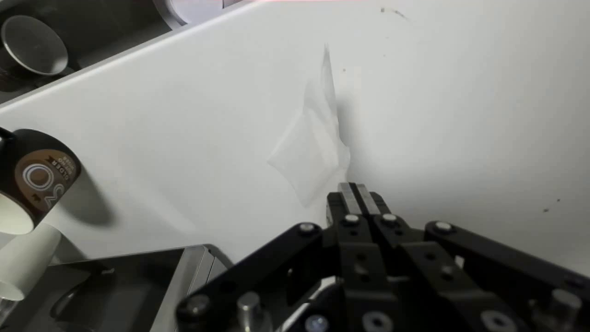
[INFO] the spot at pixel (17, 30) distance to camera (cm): 45.2
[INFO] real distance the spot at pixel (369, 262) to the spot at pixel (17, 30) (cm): 59.1
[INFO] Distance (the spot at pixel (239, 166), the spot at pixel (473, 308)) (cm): 31.8
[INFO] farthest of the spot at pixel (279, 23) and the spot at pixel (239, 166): spot at pixel (239, 166)
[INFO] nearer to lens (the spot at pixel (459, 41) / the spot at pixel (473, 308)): spot at pixel (473, 308)
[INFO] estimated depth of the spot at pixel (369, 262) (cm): 9.3
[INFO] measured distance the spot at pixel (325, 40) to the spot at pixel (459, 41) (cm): 10.6
